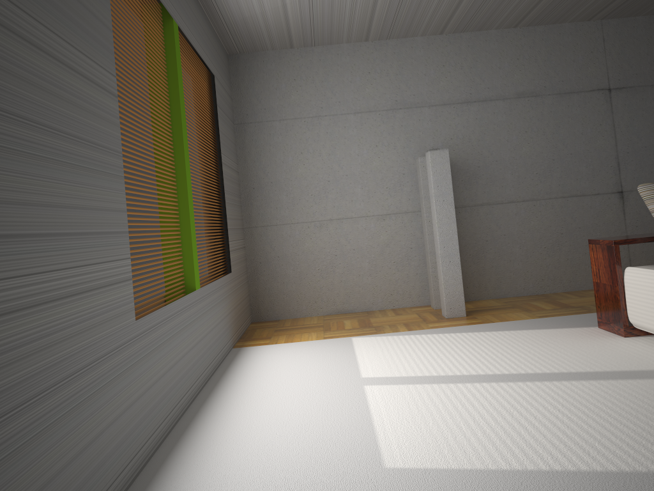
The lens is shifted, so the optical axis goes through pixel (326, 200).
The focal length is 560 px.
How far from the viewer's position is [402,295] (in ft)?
21.4

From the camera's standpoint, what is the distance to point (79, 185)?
2.19 meters

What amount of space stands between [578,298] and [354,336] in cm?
261

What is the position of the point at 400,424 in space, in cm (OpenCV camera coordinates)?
(37, 112, 284)

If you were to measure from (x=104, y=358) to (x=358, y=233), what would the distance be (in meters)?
4.49

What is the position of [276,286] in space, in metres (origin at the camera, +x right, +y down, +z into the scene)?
(-0.58, 1.00, 6.53)

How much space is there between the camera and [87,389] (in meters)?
2.08

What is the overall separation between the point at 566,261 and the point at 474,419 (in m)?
4.30

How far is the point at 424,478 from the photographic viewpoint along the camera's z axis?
2224 millimetres

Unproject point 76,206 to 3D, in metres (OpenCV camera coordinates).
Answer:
(-0.95, 0.02, 2.14)

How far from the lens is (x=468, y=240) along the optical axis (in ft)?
21.6

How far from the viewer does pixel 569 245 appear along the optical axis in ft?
21.6

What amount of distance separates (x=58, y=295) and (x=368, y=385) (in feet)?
7.17

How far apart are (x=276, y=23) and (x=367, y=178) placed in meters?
2.01

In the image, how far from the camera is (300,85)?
21.8ft

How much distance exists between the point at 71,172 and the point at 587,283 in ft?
19.9

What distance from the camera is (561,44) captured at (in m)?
6.68

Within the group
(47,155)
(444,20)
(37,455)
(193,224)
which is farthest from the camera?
(444,20)

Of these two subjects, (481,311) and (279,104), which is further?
(279,104)

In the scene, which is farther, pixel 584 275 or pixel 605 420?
pixel 584 275

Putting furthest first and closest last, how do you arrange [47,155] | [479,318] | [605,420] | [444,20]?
[444,20] > [479,318] > [605,420] > [47,155]

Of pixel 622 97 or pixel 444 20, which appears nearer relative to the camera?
pixel 444 20

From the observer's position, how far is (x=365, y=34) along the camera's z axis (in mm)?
6427
